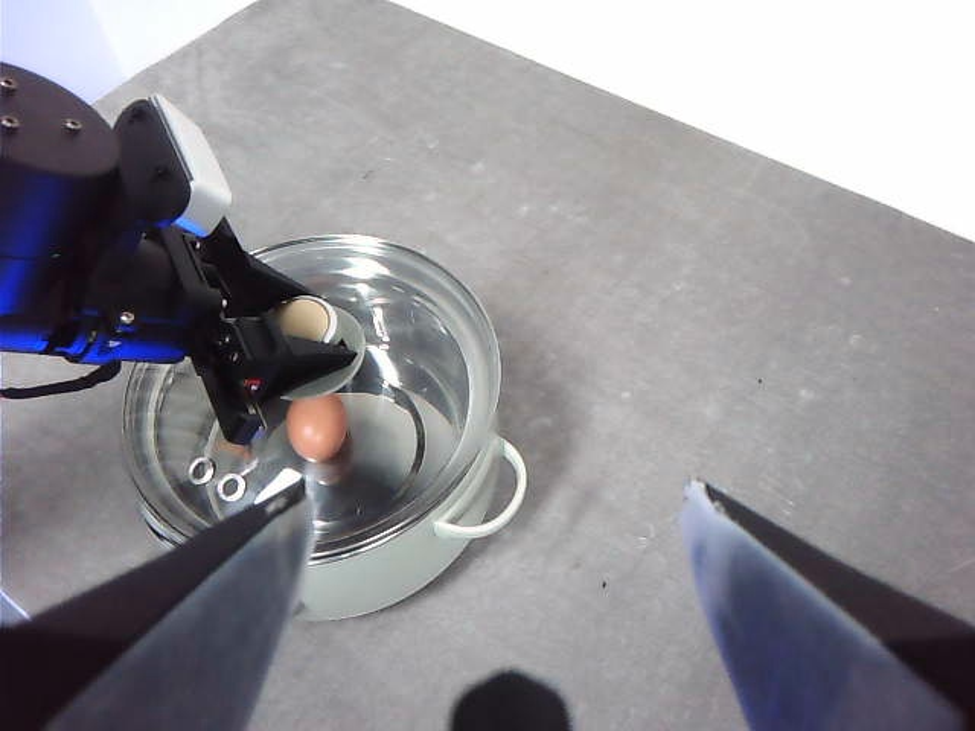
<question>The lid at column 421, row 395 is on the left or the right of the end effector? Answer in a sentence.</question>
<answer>To reach the lid at column 421, row 395, the hand has to go left.</answer>
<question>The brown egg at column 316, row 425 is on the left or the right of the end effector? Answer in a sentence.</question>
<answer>To reach the brown egg at column 316, row 425, the hand has to go left.</answer>
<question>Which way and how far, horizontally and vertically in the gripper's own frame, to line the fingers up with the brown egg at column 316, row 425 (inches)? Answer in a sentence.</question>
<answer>To line the gripper up with the brown egg at column 316, row 425 in its own frame, it should move 5.0 in to the left and 5.6 in down.</answer>
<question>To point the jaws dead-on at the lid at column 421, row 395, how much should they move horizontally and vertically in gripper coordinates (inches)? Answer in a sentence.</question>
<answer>The in-plane displacement from the gripper axis to the lid at column 421, row 395 amounts to 2.5 in to the left and 6.0 in down.</answer>
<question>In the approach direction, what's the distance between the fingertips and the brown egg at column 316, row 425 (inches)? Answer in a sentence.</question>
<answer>The approach-axis offset between the TCP and the brown egg at column 316, row 425 is 12.4 in.</answer>
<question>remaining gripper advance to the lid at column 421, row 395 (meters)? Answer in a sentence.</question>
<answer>Moving straight along its axis, the tool tip reaches the level of the lid at column 421, row 395 after 0.391 m.</answer>
